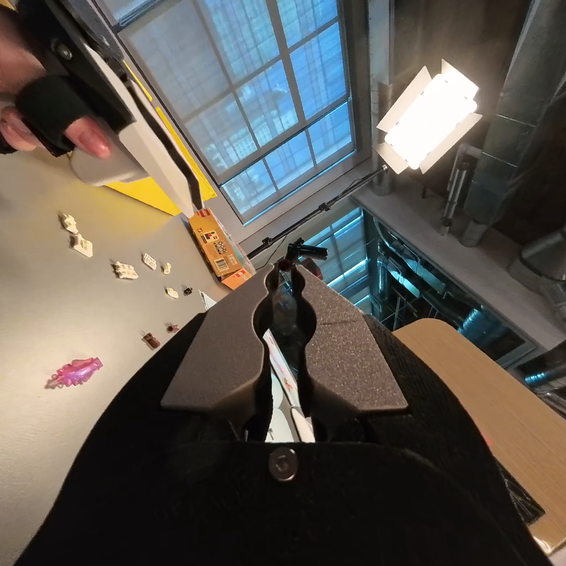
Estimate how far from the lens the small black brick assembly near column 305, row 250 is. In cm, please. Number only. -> 15.4
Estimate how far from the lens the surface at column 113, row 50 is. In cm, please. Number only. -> 17.3
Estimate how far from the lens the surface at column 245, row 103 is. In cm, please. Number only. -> 284.3
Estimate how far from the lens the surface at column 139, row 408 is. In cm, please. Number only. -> 6.4
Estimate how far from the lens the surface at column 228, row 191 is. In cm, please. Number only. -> 345.2
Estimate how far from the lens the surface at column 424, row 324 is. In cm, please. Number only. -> 55.0
